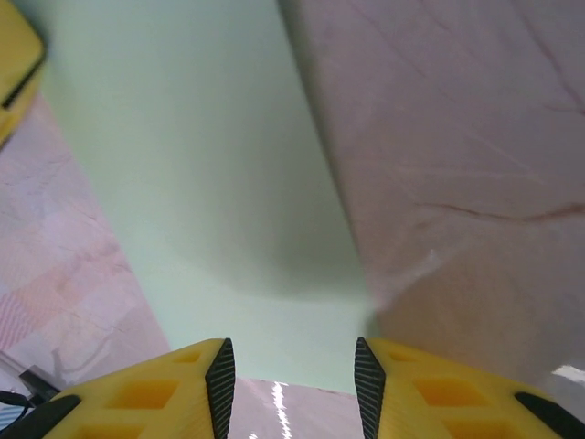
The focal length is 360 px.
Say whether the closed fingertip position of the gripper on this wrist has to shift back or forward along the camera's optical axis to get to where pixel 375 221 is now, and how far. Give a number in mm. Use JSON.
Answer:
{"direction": "back", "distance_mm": 17}

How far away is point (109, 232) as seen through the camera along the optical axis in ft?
0.469

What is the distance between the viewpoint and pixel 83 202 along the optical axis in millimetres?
141

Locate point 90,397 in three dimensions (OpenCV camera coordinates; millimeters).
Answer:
(-35, 31, 63)

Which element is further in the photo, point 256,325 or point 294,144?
point 256,325

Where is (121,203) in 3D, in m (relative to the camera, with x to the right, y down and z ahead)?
(-0.059, -0.006, 0.127)

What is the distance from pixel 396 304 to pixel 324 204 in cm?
2.9

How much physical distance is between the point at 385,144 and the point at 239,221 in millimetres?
47

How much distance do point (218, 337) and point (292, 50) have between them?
107mm

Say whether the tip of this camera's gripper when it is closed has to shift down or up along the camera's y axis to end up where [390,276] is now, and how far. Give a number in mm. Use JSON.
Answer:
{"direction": "up", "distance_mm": 23}

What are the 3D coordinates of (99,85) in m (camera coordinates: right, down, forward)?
(-0.054, -0.039, 0.102)

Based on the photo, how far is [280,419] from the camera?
0.144 m

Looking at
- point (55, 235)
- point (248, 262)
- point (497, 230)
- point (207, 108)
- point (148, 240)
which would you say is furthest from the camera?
point (55, 235)

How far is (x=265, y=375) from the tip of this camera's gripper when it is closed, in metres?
0.047

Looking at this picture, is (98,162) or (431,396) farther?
(98,162)

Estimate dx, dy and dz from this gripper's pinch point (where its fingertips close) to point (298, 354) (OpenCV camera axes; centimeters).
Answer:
(0.2, 0.8, 2.2)

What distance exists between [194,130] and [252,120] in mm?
19

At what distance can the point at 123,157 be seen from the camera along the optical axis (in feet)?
0.368

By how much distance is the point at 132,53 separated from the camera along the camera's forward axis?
0.291ft

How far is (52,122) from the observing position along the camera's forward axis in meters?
0.124

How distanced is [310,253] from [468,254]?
0.036m

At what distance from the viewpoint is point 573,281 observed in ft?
0.200

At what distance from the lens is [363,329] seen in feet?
0.308

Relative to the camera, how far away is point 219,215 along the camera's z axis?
10.1cm

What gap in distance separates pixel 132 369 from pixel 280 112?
0.061 meters

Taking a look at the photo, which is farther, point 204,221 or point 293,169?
point 204,221

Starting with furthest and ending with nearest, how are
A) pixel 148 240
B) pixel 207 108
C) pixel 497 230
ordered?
1. pixel 148 240
2. pixel 207 108
3. pixel 497 230
